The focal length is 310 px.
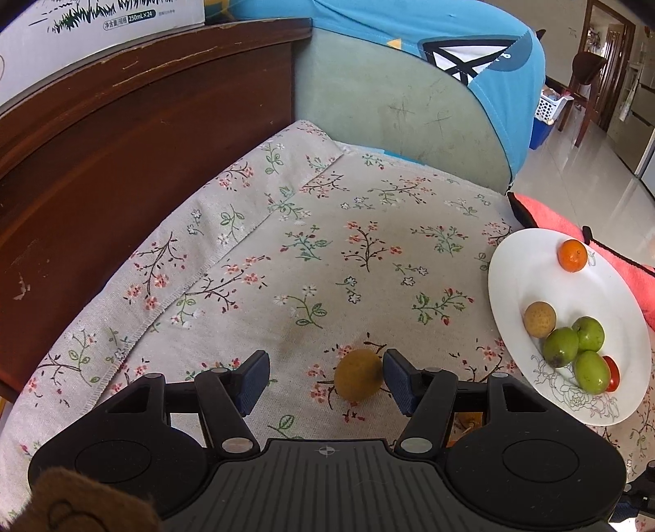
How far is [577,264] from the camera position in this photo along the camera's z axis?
0.22 m

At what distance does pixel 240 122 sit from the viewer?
0.902 feet

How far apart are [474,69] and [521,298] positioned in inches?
10.02

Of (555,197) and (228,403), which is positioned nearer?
(228,403)

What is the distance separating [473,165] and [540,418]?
359 mm

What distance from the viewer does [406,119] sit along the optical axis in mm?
337

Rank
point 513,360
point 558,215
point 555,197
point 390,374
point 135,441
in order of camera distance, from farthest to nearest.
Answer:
point 555,197
point 558,215
point 513,360
point 390,374
point 135,441

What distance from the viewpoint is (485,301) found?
222 millimetres

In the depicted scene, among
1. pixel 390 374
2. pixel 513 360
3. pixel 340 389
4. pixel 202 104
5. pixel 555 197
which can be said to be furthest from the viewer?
pixel 555 197

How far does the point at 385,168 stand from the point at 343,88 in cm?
12.3

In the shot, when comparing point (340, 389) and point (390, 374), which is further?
point (340, 389)

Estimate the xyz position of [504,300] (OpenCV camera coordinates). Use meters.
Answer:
(0.136, 0.013, 0.208)

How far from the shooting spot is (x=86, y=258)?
0.16 m

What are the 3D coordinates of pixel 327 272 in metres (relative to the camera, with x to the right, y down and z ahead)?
(-0.001, -0.008, 0.233)

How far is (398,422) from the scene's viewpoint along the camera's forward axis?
0.16 meters

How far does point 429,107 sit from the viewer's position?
0.31m

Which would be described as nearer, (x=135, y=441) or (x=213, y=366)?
(x=135, y=441)

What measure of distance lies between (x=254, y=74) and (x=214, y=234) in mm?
178

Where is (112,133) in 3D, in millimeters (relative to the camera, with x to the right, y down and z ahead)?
(-142, -99, 146)

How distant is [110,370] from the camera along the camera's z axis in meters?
0.16

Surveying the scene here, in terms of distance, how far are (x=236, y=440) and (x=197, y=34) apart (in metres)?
0.25

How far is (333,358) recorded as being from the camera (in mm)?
187

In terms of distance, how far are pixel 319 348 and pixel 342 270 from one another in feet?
0.23
